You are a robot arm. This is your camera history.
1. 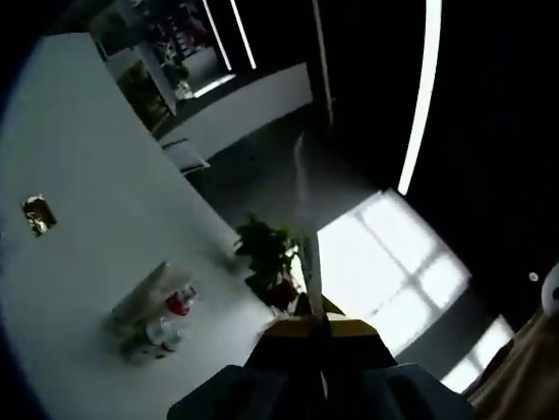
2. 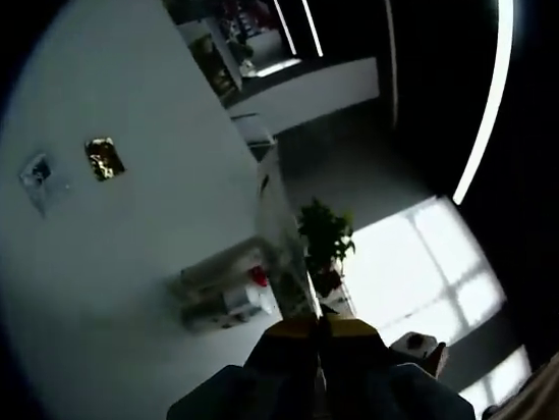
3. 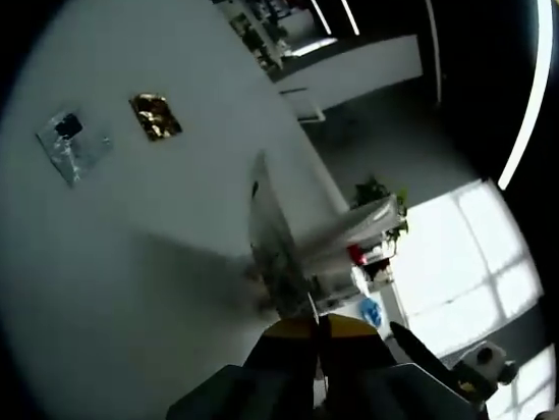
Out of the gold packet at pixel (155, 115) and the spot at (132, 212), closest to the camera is the spot at (132, 212).
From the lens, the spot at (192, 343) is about 0.5 feet away.
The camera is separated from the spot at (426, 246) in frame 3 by 6.3 feet.
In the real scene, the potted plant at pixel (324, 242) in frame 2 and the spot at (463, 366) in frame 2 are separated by 7.3 feet, point to point.
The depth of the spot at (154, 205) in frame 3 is 0.6 feet.
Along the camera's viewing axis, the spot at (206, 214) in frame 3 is 0.8 feet out.
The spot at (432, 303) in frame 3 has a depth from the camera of 5.4 feet.
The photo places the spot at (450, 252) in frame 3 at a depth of 5.7 feet.
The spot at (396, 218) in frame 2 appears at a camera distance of 7.6 feet.
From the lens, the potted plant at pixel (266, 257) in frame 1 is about 3.4 feet away.
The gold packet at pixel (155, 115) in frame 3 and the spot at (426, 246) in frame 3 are 8.1 feet apart.
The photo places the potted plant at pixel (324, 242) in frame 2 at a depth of 3.4 feet.
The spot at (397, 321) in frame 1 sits 5.9 feet from the camera.
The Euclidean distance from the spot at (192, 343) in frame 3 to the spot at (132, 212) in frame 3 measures 0.4 feet.
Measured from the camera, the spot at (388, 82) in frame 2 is 7.6 feet away.
